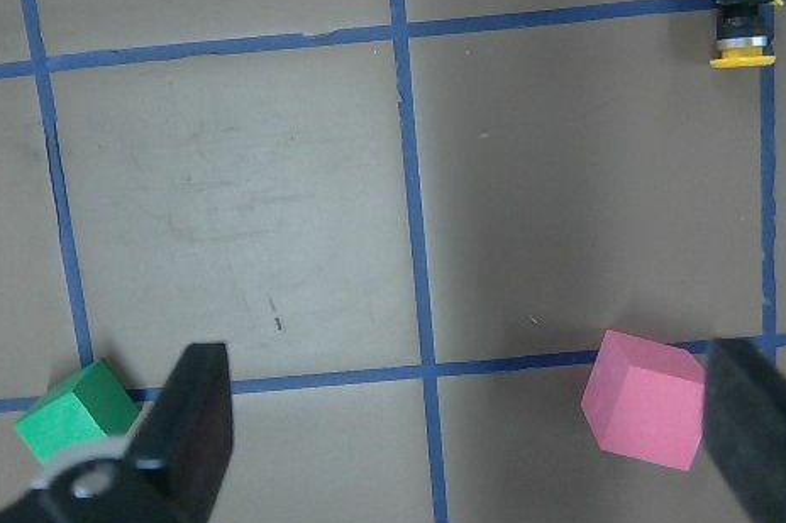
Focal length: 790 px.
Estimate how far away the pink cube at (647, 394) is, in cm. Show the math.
Physical size ≈ 7.6 cm
Endpoints: (631, 455), (661, 344)
Size in pixels = √((661 − 631)² + (455 − 344)²) = 115 px
Distance from the camera = focal length × physical size / size in pixels = 790 × 7.6 / 115 = 52.2 cm
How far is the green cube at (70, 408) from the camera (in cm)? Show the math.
Physical size ≈ 4.4 cm
Endpoints: (56, 384), (89, 439)
Size in pixels = √((89 − 56)² + (439 − 384)²) = 64 px
Distance from the camera = focal length × physical size / size in pixels = 790 × 4.4 / 64 = 54.3 cm
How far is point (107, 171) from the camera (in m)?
0.533
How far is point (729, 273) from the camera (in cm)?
54.6
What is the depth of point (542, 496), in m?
0.576
